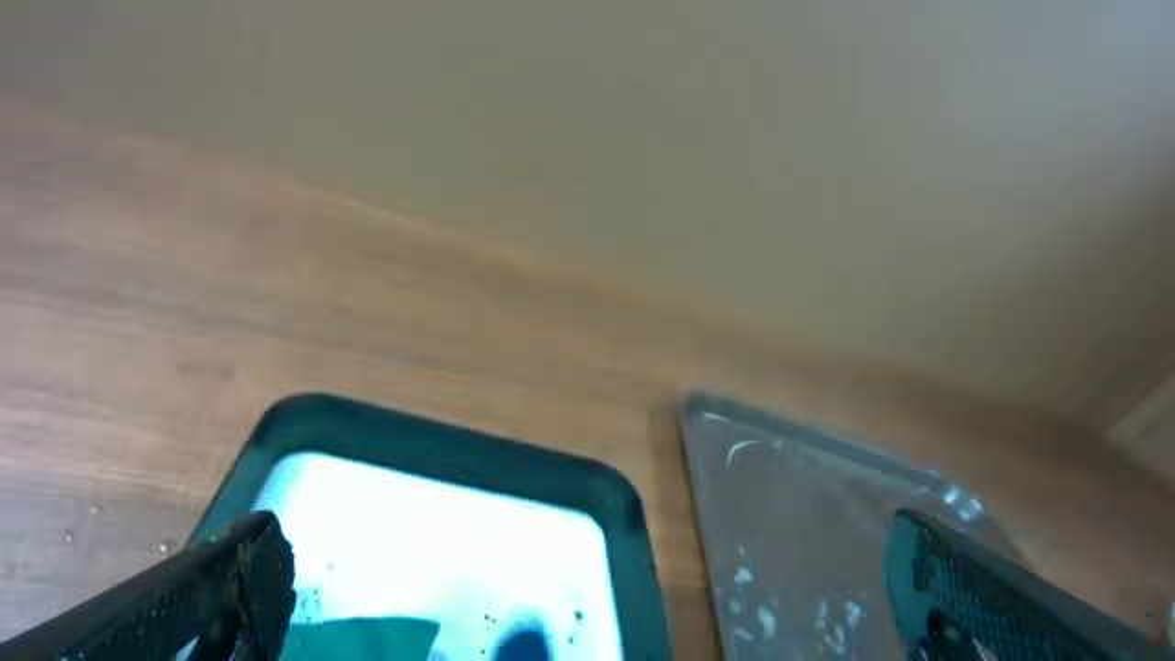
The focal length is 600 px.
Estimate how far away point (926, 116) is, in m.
0.601
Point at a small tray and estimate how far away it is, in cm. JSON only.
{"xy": [470, 531], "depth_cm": 29.5}
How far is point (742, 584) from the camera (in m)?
0.341
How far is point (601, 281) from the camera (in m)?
0.629
